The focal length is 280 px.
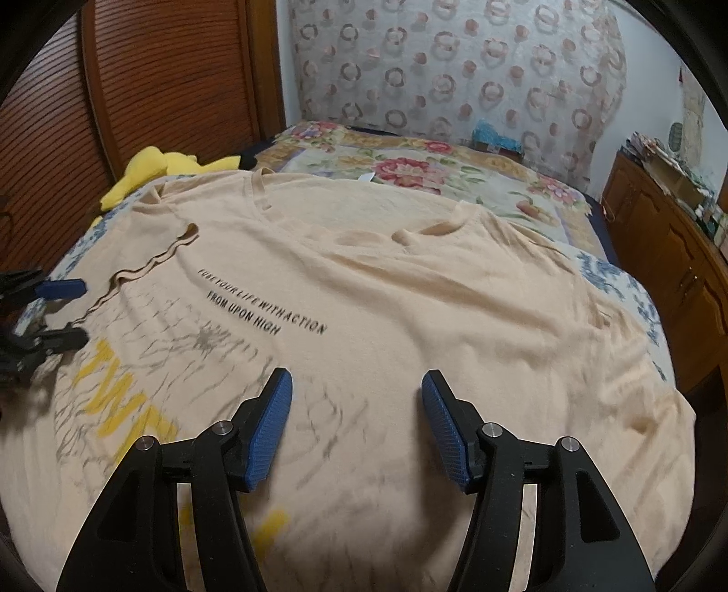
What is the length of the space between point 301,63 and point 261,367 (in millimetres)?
2301

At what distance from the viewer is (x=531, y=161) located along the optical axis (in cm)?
142.7

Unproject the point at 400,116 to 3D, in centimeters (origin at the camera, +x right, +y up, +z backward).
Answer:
(30.4, 128.1, -162.1)

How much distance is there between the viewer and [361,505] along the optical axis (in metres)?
0.09

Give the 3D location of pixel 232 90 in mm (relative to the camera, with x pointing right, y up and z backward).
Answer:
(-518, 886, -843)

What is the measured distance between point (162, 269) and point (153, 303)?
37mm

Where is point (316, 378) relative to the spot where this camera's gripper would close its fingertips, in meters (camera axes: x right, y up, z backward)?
(-0.020, 0.000, -0.002)

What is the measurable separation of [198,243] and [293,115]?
7.359 feet

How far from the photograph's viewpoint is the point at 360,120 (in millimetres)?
1743

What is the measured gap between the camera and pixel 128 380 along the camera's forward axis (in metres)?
0.12

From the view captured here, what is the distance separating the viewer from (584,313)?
0.460 ft

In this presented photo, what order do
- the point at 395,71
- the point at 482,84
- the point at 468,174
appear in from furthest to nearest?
the point at 395,71, the point at 482,84, the point at 468,174

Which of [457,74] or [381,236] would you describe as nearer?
[381,236]

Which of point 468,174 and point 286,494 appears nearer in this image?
point 286,494

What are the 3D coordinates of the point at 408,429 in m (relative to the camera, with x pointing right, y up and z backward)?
(0.023, -0.055, -0.112)

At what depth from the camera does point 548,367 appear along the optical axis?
4.84 inches

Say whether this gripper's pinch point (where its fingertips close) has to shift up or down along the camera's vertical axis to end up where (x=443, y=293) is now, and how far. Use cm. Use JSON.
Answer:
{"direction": "up", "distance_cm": 4.2}

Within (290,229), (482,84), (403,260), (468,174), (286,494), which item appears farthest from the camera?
(482,84)

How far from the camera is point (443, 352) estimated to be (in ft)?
0.44

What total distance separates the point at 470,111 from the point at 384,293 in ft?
6.21

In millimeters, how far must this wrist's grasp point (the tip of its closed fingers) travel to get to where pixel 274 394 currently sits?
44

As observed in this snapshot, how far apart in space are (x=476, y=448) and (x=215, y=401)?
0.389 feet

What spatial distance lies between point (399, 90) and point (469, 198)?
1.28 m

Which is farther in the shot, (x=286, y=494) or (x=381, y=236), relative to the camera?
(x=381, y=236)

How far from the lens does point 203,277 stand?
7.00 inches

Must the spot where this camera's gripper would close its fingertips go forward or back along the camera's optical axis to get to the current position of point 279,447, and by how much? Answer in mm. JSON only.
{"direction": "back", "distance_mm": 20}

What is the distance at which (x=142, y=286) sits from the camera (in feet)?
0.58
